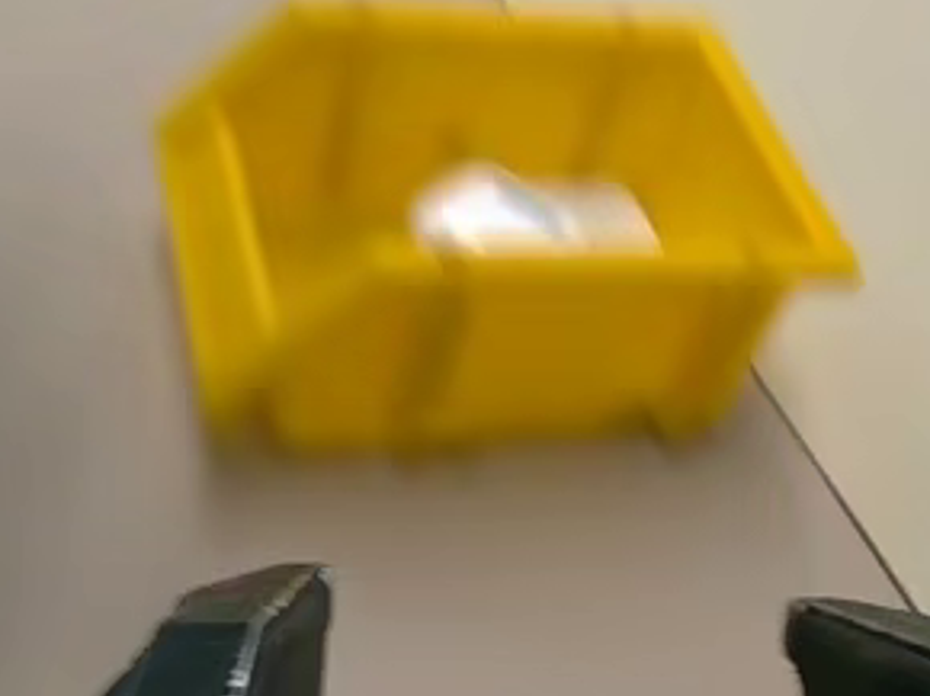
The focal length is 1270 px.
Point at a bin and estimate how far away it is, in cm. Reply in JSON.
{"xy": [341, 335], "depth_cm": 30.2}
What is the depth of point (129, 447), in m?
0.328
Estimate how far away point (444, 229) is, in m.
0.349
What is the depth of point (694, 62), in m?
0.380
